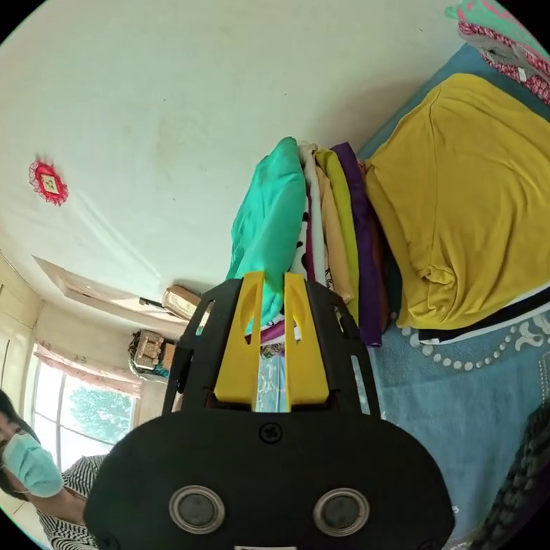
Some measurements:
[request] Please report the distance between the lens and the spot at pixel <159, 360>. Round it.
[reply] 232 centimetres
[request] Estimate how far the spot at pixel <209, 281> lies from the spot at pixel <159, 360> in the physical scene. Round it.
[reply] 202 centimetres
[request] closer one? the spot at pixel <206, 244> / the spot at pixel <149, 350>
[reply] the spot at pixel <206, 244>
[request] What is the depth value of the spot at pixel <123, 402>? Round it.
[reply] 225 centimetres
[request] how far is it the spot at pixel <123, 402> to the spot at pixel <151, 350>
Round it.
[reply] 133 centimetres
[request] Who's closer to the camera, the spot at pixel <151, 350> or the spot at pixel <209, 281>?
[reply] the spot at pixel <209, 281>
